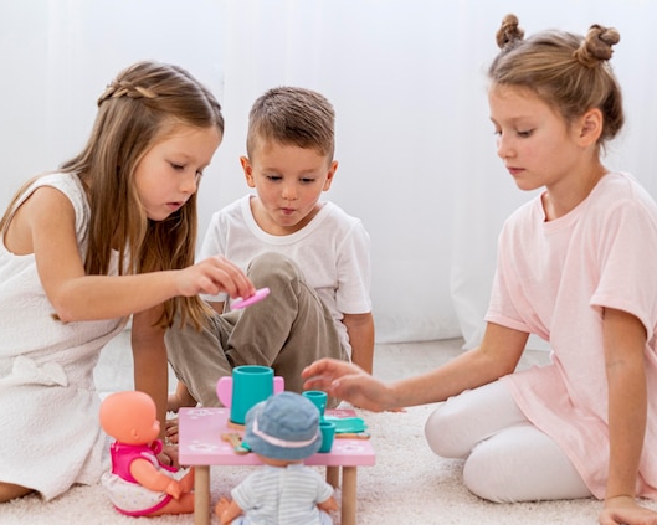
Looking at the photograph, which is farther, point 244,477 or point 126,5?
point 126,5

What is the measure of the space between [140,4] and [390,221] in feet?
2.59

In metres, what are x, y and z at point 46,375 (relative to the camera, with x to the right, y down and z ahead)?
(-0.39, 0.16, 1.36)

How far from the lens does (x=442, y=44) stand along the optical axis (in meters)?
2.39

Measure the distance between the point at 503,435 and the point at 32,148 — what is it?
1.47m

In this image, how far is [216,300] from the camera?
1.78m

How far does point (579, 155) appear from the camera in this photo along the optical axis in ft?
4.36

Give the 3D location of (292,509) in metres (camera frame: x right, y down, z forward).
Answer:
(-0.04, 0.27, 1.08)

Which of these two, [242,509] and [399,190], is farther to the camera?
[399,190]

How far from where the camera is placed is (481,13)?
235 cm

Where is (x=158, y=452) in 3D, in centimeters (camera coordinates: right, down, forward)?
(-22, 25, 127)

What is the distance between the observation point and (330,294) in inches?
70.0

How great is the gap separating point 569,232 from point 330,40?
3.74 ft

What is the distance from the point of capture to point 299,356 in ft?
5.30

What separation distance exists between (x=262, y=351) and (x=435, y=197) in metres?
0.96

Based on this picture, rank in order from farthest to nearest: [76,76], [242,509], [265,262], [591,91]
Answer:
[76,76] → [265,262] → [591,91] → [242,509]

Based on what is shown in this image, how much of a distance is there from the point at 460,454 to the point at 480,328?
3.14 feet

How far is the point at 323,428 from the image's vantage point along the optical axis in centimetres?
116

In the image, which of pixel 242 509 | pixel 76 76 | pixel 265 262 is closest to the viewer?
pixel 242 509

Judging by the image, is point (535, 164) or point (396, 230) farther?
point (396, 230)

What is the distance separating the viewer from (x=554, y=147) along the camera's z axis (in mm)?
1310

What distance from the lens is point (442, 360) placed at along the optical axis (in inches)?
87.3

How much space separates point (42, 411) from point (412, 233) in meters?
1.28
